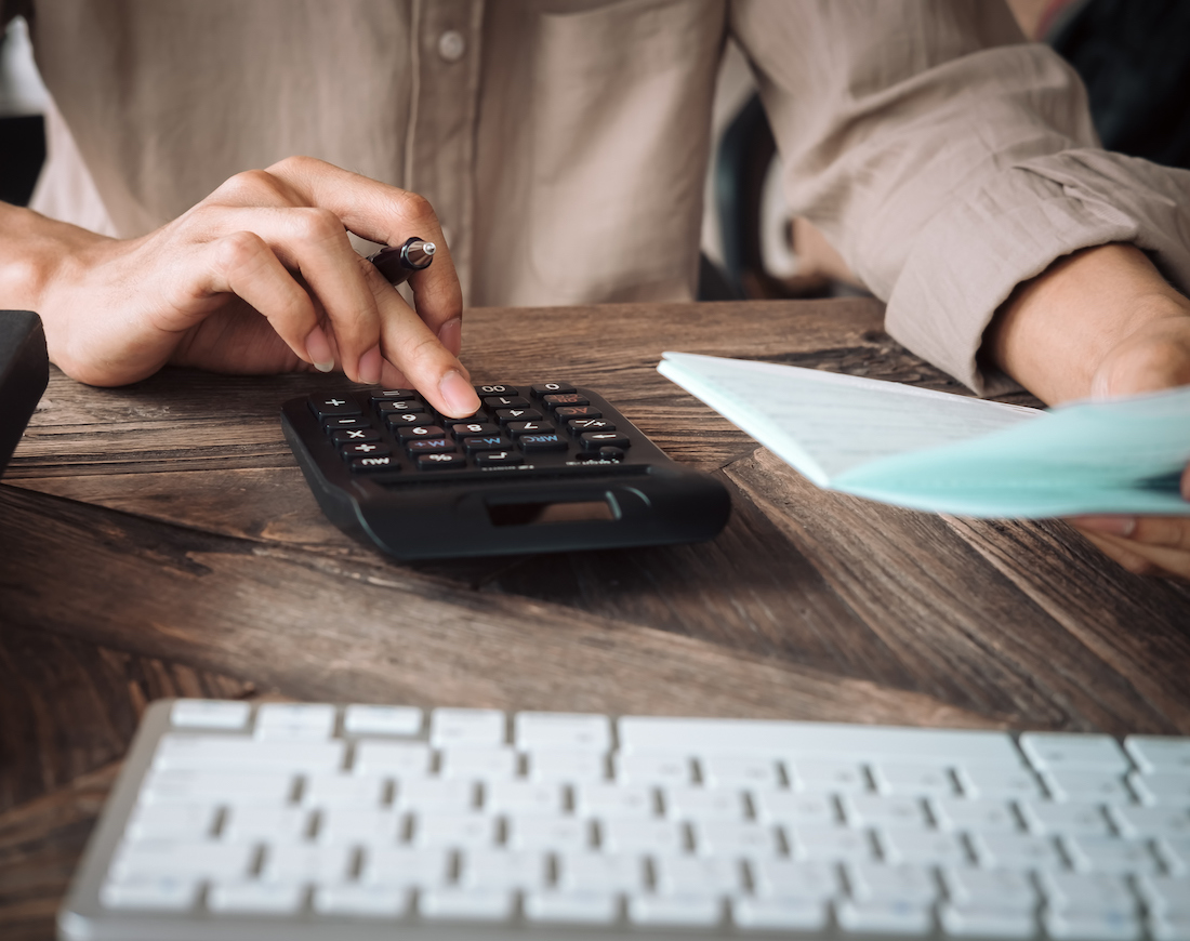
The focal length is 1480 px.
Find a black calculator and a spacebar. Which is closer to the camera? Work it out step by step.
Black calculator: at (496, 475), depth ≈ 42.8 cm
Spacebar: at (814, 741), depth ≈ 34.3 cm
Compare the depths: 34.3 < 42.8
Closer to the camera: spacebar
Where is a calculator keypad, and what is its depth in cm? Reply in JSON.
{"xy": [468, 437], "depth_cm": 45.1}
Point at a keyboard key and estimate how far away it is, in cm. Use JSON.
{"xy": [247, 753], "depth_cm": 32.9}
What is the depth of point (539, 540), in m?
0.408
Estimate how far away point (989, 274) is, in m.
0.596
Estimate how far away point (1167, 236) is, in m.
0.586
